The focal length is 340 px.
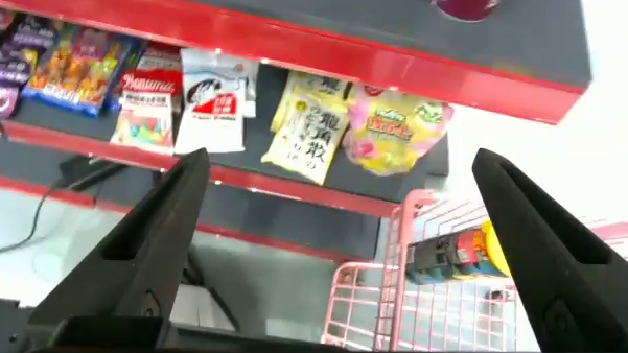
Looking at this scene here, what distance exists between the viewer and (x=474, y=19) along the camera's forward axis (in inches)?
12.06

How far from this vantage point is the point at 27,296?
3.464 feet

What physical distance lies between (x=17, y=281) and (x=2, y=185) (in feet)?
1.001

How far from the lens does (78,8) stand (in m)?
0.317

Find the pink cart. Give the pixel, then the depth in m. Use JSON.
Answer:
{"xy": [358, 298], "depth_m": 1.064}

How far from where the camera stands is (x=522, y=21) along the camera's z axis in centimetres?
31.4

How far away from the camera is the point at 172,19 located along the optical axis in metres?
0.306

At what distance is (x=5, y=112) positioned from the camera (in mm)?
687

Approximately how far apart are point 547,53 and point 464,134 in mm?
1181

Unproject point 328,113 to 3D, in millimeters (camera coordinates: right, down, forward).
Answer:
(28, -129, 711)

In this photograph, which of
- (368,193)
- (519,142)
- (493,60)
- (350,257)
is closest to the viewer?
(493,60)

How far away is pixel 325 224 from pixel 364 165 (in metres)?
0.409

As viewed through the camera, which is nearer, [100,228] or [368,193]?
[368,193]

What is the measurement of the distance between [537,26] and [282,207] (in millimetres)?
842

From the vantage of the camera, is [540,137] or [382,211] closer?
[382,211]

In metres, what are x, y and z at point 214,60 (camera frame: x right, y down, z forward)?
(-0.206, -0.238, 0.701)

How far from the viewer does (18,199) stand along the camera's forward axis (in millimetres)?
1131

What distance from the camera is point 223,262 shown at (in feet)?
3.644
